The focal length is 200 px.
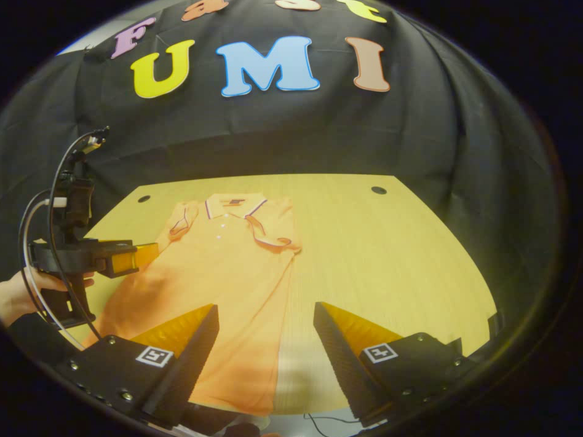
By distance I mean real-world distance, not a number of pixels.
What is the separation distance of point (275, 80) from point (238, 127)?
0.244 meters

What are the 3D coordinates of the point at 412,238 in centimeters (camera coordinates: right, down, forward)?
(30.0, 5.1, 41.2)

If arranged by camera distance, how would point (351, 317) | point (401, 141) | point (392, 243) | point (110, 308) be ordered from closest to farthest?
point (351, 317) → point (110, 308) → point (392, 243) → point (401, 141)

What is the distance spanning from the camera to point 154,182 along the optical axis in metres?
0.703

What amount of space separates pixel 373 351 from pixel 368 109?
0.778 m

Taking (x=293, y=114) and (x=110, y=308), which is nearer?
(x=110, y=308)

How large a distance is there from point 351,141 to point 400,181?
263 millimetres

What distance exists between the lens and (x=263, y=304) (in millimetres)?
276

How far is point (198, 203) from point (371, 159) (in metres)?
0.654

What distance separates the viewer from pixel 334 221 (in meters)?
0.467

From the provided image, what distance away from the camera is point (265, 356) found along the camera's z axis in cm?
20.1

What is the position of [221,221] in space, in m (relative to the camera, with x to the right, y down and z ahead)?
(-0.170, 0.008, 0.455)

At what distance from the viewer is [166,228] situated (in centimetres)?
41.0

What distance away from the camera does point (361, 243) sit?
401mm

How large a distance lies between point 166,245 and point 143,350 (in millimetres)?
384

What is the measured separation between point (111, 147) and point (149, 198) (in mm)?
439

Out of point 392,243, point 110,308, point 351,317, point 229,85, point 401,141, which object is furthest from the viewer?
point 401,141

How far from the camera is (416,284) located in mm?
301

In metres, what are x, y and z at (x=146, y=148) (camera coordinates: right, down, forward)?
(-0.596, -0.348, 0.608)

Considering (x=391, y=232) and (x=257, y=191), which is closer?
(x=391, y=232)

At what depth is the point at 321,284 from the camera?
0.314 metres

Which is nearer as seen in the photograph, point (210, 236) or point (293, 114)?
point (210, 236)

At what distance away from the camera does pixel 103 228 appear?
1.316ft
